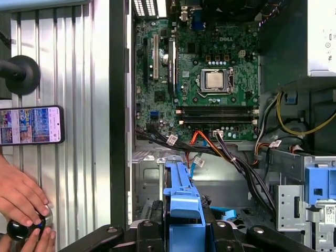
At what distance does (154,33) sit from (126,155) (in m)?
0.272

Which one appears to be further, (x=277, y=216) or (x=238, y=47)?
(x=238, y=47)

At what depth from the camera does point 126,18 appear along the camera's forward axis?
10.37 inches

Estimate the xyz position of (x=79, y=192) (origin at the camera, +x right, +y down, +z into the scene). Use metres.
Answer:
(-0.189, 0.136, 0.439)

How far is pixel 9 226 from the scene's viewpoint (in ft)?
1.299

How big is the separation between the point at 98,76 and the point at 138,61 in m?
0.092

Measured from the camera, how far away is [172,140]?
1.134ft

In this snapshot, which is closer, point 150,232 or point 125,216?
point 150,232

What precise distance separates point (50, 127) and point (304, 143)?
19.16 inches

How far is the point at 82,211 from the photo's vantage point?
0.440 m

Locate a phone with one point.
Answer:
(31, 124)

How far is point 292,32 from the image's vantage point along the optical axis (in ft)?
0.997

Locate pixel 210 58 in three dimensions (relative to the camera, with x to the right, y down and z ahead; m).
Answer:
(0.083, -0.136, 0.406)

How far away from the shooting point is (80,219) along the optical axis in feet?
1.446

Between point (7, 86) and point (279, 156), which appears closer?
point (279, 156)

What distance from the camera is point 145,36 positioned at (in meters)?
0.416

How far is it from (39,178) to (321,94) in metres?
0.596

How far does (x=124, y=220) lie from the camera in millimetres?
262
